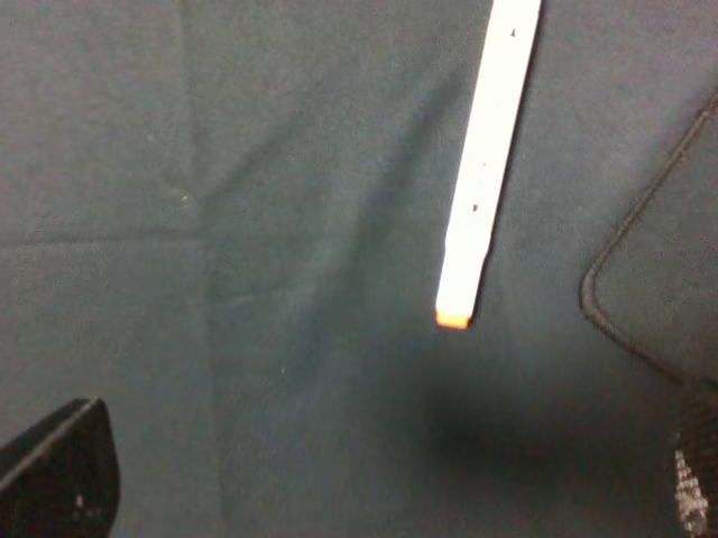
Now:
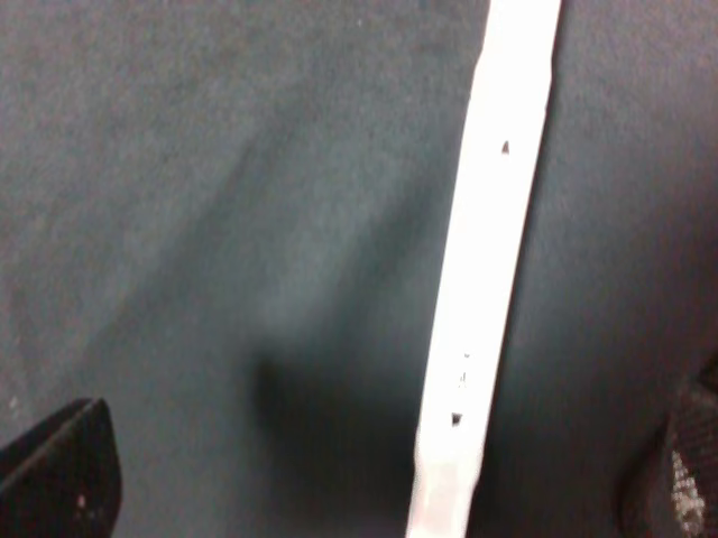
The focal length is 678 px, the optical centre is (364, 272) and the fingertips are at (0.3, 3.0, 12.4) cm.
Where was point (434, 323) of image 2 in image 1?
[462, 155]
